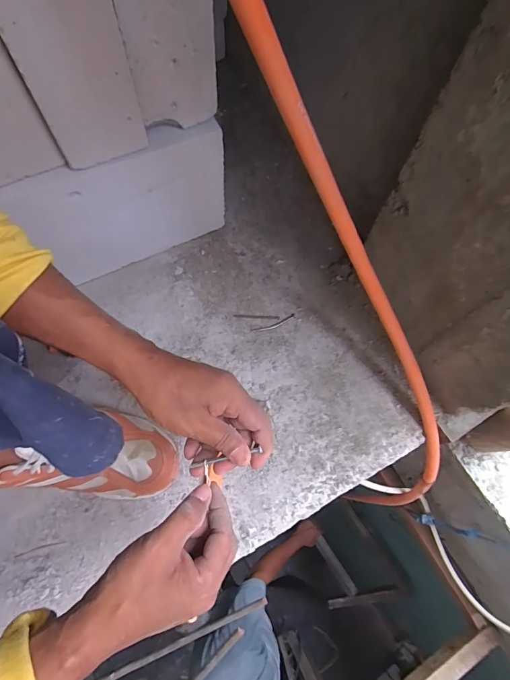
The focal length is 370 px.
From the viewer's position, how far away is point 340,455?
0.549 meters

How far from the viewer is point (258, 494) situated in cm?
52.1

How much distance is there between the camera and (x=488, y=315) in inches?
16.43

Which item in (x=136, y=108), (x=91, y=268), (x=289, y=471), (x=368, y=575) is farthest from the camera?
(x=368, y=575)

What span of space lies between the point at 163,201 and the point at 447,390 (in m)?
0.499

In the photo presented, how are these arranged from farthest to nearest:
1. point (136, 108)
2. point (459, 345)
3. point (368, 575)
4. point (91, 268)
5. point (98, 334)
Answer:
1. point (368, 575)
2. point (91, 268)
3. point (459, 345)
4. point (136, 108)
5. point (98, 334)

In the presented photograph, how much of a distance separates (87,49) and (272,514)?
566 millimetres

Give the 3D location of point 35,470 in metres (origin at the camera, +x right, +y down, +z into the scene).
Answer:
(-0.246, 0.146, 0.419)

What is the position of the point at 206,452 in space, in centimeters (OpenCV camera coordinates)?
(-4.8, 11.1, 36.9)

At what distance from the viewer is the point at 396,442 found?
0.560 meters

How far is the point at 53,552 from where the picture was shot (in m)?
0.487

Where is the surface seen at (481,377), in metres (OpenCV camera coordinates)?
(0.284, 0.047, 0.469)

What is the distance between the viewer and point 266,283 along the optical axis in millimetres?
638

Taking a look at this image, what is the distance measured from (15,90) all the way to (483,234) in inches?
19.10

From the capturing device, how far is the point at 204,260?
651 millimetres

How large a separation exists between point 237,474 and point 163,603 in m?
0.250

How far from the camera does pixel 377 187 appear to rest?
0.580 metres

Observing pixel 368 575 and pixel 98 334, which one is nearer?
pixel 98 334

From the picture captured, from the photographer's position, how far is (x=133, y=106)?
415 millimetres

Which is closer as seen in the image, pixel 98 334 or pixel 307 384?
pixel 98 334

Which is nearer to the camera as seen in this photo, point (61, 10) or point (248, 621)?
point (61, 10)

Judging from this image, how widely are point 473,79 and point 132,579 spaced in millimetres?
495

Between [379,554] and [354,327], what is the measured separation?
1.100 metres
